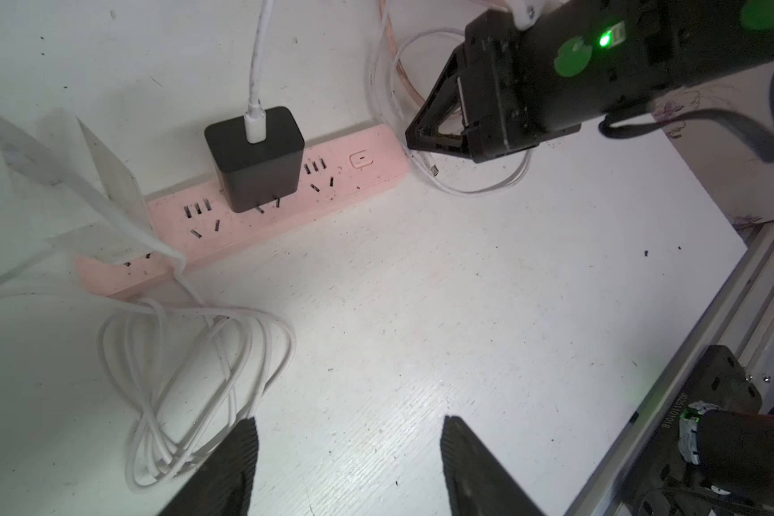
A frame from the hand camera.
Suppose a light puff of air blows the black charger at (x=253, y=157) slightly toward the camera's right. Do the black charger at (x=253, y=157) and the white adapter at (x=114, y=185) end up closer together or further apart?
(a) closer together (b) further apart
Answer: (b) further apart
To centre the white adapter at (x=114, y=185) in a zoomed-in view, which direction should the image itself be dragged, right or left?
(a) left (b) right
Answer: (b) right
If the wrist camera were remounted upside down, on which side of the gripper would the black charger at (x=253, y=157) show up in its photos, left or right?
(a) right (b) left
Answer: (a) right
